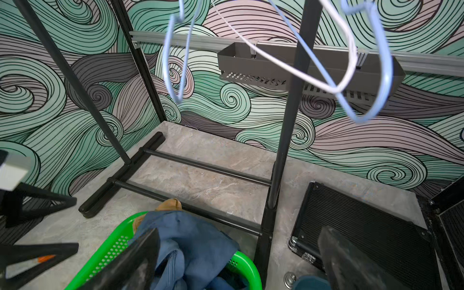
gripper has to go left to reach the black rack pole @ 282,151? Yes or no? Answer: no
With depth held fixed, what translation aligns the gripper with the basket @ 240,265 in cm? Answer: right: 1; down: 29
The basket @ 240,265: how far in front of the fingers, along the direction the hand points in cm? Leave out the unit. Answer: 15
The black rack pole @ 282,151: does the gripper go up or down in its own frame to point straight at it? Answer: down
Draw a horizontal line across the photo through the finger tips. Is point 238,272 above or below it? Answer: below
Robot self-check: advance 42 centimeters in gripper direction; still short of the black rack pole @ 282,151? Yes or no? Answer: no
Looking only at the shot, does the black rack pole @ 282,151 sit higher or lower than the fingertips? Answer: higher
